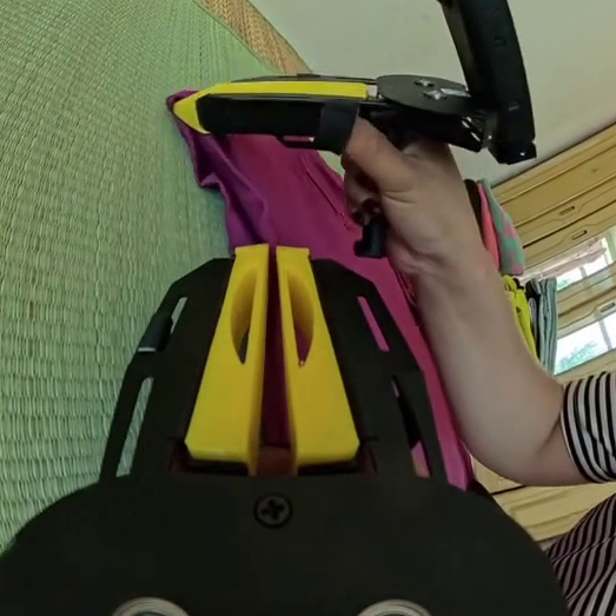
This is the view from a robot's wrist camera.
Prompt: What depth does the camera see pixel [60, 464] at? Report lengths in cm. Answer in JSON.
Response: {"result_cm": 11.4}

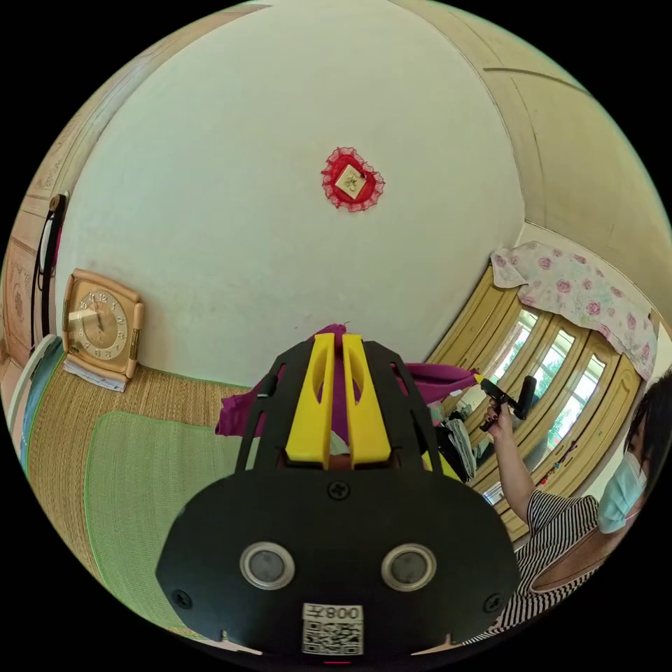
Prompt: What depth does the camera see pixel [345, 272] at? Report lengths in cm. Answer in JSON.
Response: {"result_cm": 99.6}

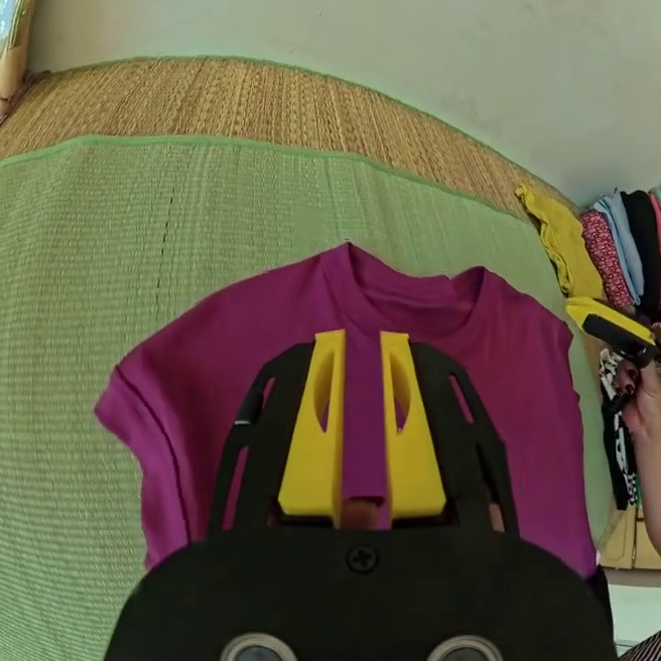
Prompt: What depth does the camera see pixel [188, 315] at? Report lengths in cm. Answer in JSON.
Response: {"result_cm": 23.9}

